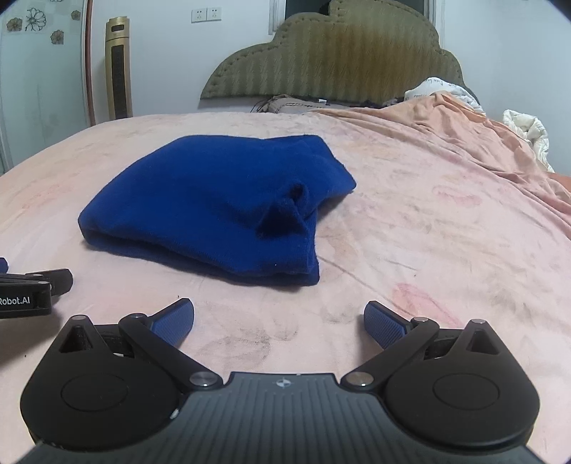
Prompt: Depth of point (x=187, y=36) from the viewer in millimetres? Answer in a sentence.
Response: The distance from the camera to point (x=187, y=36) is 1111 millimeters.

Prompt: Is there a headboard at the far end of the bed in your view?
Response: Yes, there is a headboard at the far end of the bed.

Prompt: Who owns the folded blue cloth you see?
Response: Can't tell from the photo.

Prompt: what depth is the blue garment near (x=214, y=203) at
(Unit: millimetres) Answer in a sentence.
Response: The blue garment near (x=214, y=203) has a depth from the camera of 215 millimeters.

Prompt: Could you tell me how far apart point (x=433, y=279) and the blue garment near (x=214, y=203) really are in millimetres? Answer in a sentence.
Response: A string stretched from point (x=433, y=279) to the blue garment near (x=214, y=203) would measure 184 millimeters.

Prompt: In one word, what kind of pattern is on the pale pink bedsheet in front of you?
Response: Floral

Prompt: So which is further, point (x=367, y=54) or point (x=433, y=279)? Answer in a sentence.
Response: In terms of distance to the camera, between point (x=367, y=54) and point (x=433, y=279) the larger belongs to point (x=367, y=54).

